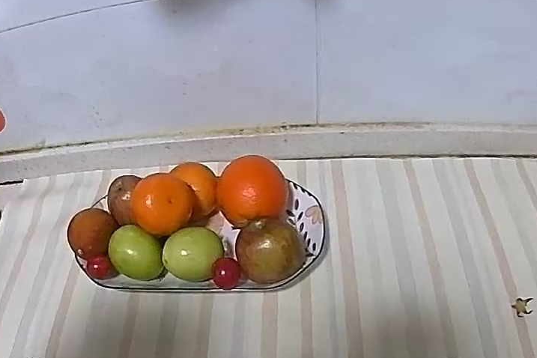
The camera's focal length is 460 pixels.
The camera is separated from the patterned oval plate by 51.1 centimetres.
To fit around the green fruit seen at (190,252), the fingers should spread 5.9 centimetres.
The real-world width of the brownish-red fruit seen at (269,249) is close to 6.0 centimetres.
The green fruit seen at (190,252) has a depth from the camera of 44.6 centimetres.
